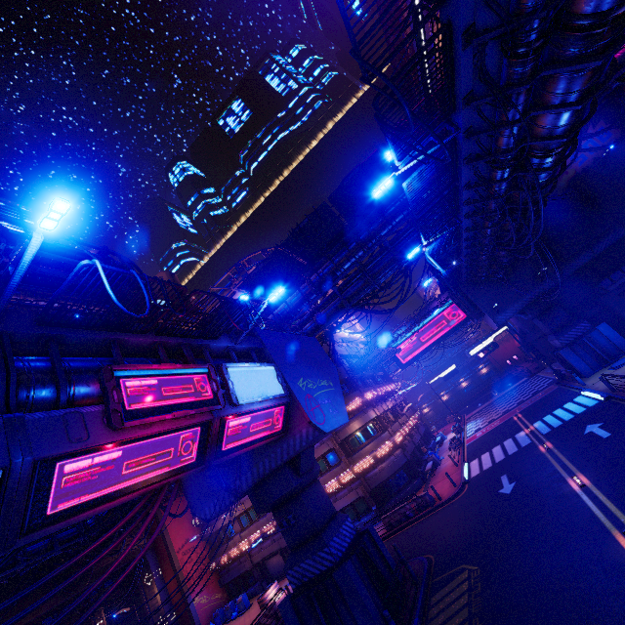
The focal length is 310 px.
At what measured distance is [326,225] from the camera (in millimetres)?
22328

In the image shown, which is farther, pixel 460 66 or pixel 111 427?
pixel 460 66

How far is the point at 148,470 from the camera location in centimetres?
812

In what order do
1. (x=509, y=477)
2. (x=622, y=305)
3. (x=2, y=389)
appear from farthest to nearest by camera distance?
(x=622, y=305)
(x=509, y=477)
(x=2, y=389)

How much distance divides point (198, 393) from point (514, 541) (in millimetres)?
13951

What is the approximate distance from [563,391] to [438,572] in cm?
2144

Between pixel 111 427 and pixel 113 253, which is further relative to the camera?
pixel 113 253

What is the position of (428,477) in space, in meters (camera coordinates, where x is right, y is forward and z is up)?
(10.95, 29.58, -15.57)

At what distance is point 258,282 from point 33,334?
53.7 ft

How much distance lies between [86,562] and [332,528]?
918 inches

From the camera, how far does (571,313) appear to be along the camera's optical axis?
92.6ft

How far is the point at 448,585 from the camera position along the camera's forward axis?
42.4 feet

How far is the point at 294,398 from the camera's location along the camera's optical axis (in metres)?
14.4

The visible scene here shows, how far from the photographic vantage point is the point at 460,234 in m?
18.9

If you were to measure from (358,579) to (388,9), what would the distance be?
60.1 feet

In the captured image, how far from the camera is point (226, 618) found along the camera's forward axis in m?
29.6

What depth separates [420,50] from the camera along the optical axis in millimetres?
7246

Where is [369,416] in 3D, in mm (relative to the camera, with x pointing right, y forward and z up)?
(5556, 30391, -10114)

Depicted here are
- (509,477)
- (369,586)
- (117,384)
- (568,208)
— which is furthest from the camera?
(568,208)

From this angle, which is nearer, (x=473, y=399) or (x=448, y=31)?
(x=448, y=31)

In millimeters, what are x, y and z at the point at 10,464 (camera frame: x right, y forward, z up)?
(-5350, 5531, -2688)

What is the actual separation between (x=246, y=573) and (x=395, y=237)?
36.3 metres

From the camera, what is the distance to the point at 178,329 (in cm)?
1075
